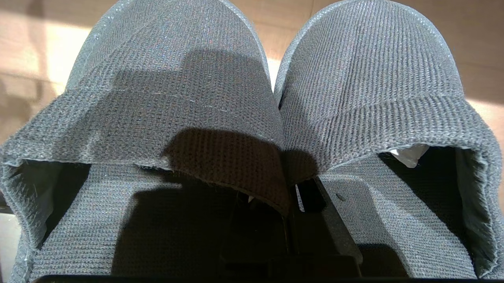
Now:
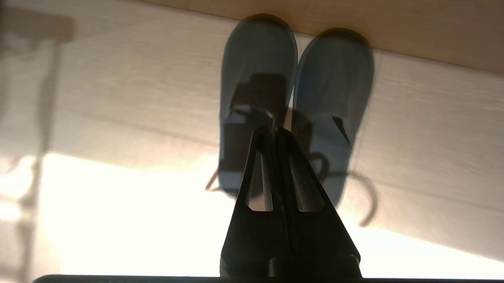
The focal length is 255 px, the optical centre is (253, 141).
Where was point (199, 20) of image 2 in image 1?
out of view
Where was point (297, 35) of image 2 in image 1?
out of view
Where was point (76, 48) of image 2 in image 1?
out of view
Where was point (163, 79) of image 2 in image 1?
out of view
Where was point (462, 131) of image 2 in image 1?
out of view
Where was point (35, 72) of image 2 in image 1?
out of view
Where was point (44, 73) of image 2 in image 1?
out of view
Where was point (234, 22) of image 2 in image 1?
out of view
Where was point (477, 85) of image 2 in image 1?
out of view
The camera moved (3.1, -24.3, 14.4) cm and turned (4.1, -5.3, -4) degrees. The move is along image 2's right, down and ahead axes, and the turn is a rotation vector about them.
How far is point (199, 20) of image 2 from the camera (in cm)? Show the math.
In image 1: out of view, so can't triangulate
Depth by eye ≈ 39.4 cm
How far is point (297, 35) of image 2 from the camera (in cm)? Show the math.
In image 1: out of view, so can't triangulate
Depth by eye ≈ 38.6 cm
